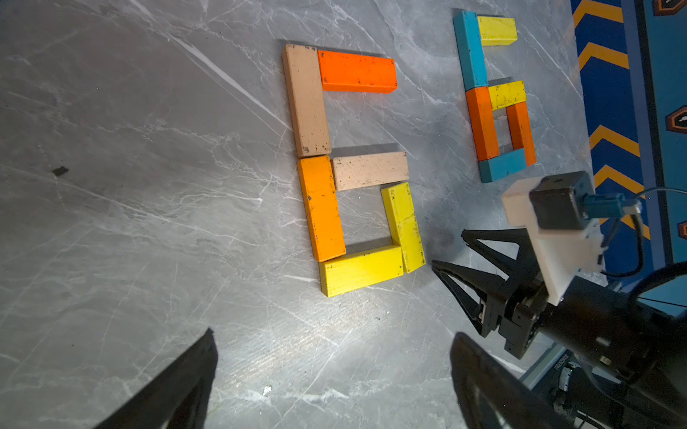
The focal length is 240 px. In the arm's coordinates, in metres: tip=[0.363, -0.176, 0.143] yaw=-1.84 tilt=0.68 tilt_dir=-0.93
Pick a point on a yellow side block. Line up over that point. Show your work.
Yellow side block: pixel (354, 271)
Going straight down, the gripper lands at: (271, 280)
Gap right in the picture ≈ 0.074 m
Gap up in the picture ≈ 0.003 m
Picture right, in the arm's axes = (cos(yaw), sin(yaw)) = (cos(-1.84), sin(-1.84)) = (-0.266, -0.964)
Picture up, in the arm's axes = (-sin(yaw), cos(yaw)) = (0.964, -0.266)
Move = gap right · picture right + gap up · picture up = 0.074 · (-0.266, -0.964) + 0.003 · (0.964, -0.266) = (-0.017, -0.072) m
Target = tip + move = (0.363, -0.176) + (-0.017, -0.072) = (0.346, -0.248) m
Distance to move = √((-0.017)² + (-0.072)²) = 0.074 m
Lined up before moving (within 0.02 m)? 0.074 ≥ 0.02, so no
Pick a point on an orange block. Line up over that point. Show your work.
Orange block: pixel (361, 73)
Going straight down, the gripper lands at: (271, 280)
Gap right in the picture ≈ 0.081 m
Gap up in the picture ≈ 0.183 m
Picture right, in the arm's axes = (cos(yaw), sin(yaw)) = (cos(-1.84), sin(-1.84)) = (-0.266, -0.964)
Picture up, in the arm's axes = (-sin(yaw), cos(yaw)) = (0.964, -0.266)
Move = gap right · picture right + gap up · picture up = 0.081 · (-0.266, -0.964) + 0.183 · (0.964, -0.266) = (0.155, -0.127) m
Target = tip + move = (0.363, -0.176) + (0.155, -0.127) = (0.518, -0.303) m
Distance to move = √(0.155² + (-0.127)²) = 0.200 m
Lined up before moving (within 0.02 m)? 0.200 ≥ 0.02, so no
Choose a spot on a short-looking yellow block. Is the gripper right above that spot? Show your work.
Short-looking yellow block: pixel (497, 29)
Going straight down, the gripper lands at: (271, 280)
Gap right in the picture ≈ 0.305 m
Gap up in the picture ≈ 0.300 m
Picture right, in the arm's axes = (cos(yaw), sin(yaw)) = (cos(-1.84), sin(-1.84)) = (-0.266, -0.964)
Picture up, in the arm's axes = (-sin(yaw), cos(yaw)) = (0.964, -0.266)
Move = gap right · picture right + gap up · picture up = 0.305 · (-0.266, -0.964) + 0.300 · (0.964, -0.266) = (0.208, -0.374) m
Target = tip + move = (0.363, -0.176) + (0.208, -0.374) = (0.571, -0.550) m
Distance to move = √(0.208² + (-0.374)²) = 0.428 m
Lined up (within 0.02 m)? 0.428 ≥ 0.02, so no
